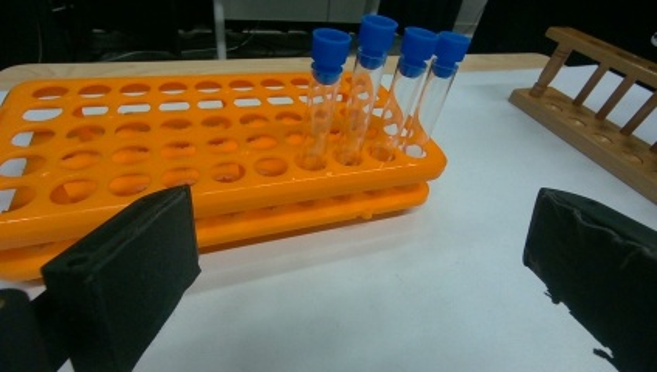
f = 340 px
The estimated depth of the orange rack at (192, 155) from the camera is 17.9 cm.
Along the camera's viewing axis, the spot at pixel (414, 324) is 17.8 cm out.
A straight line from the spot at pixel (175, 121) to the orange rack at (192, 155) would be 3.5 cm long.
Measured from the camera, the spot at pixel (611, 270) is 6.2 cm away.
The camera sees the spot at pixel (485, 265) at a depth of 21.3 cm.
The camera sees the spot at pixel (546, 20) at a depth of 116.8 cm.
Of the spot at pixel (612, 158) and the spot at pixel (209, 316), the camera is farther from the spot at pixel (612, 158).
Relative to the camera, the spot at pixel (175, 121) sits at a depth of 19.9 cm.
